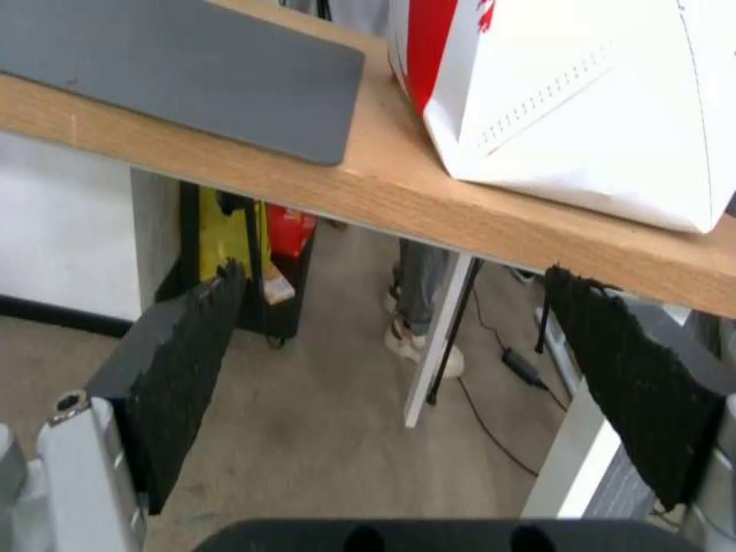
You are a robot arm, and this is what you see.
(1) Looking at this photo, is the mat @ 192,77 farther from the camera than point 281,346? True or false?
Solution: False.
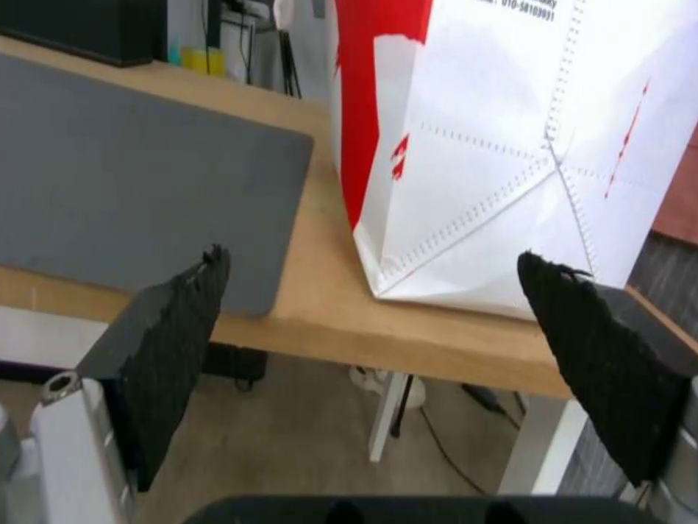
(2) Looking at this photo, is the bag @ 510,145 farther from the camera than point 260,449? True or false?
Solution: False.
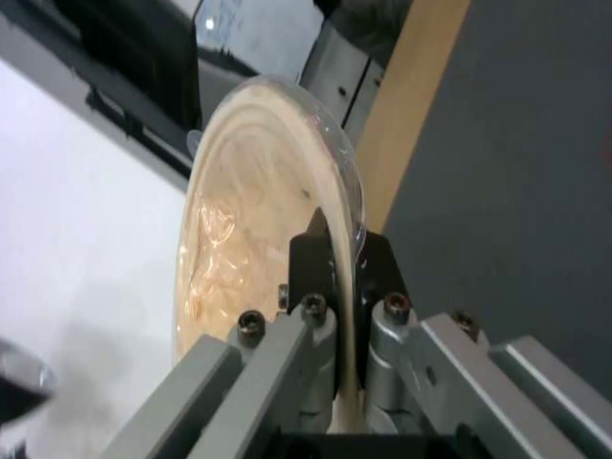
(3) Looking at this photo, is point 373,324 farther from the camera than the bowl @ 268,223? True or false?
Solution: False.
